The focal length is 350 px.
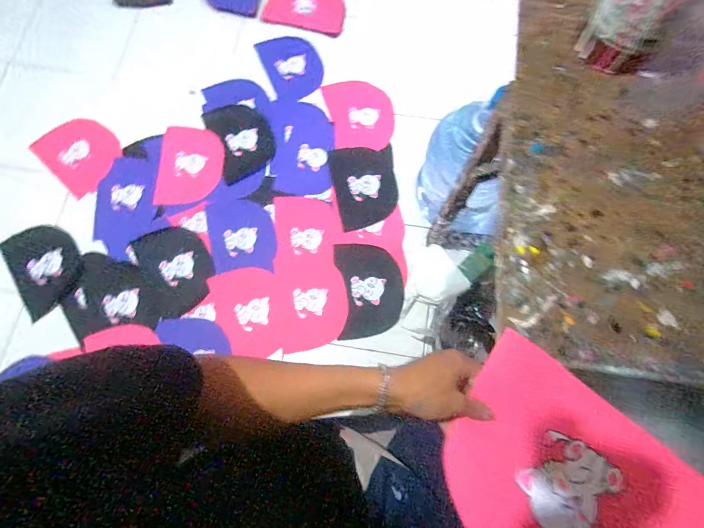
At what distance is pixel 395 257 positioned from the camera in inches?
43.21

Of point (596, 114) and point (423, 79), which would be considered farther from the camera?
point (423, 79)

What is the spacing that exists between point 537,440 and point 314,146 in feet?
3.517

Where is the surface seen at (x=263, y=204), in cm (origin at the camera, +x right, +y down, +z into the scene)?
(-29.0, -19.5, 115.9)

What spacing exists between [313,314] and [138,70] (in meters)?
1.591

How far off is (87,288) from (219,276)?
41.5 cm

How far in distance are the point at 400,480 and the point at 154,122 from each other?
2.063 metres

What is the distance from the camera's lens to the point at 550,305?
42.2cm

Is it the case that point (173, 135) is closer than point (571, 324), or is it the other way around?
point (571, 324)

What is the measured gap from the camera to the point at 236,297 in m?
1.068

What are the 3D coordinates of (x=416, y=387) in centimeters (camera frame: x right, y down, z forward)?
(6.4, 12.1, 34.8)

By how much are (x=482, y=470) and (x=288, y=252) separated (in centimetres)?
84.5

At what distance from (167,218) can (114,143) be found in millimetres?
386

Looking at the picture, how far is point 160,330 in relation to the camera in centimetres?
103.1

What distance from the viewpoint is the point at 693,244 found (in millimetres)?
442

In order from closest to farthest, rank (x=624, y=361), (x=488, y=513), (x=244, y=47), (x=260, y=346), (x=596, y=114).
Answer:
(x=488, y=513) → (x=624, y=361) → (x=596, y=114) → (x=260, y=346) → (x=244, y=47)

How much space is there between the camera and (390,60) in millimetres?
1389

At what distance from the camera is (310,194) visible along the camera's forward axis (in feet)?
3.808

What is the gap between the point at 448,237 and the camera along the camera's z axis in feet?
3.483

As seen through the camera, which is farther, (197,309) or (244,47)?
(244,47)

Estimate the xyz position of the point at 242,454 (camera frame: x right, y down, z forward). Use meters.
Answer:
(-0.111, 0.192, 0.358)

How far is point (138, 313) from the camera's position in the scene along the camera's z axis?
106.2 cm

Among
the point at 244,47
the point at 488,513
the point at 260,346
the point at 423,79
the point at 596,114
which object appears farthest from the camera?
the point at 244,47
